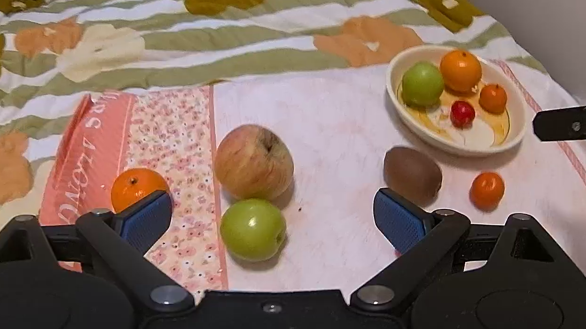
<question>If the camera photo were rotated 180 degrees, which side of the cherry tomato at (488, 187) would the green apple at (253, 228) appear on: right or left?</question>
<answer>right</answer>
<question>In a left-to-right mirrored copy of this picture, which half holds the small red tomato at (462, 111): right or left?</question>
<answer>left</answer>
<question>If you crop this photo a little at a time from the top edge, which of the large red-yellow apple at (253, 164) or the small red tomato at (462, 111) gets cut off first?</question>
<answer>the small red tomato</answer>
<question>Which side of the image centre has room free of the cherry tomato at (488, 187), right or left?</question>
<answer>left</answer>
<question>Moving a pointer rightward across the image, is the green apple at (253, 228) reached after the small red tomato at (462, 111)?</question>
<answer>no</answer>
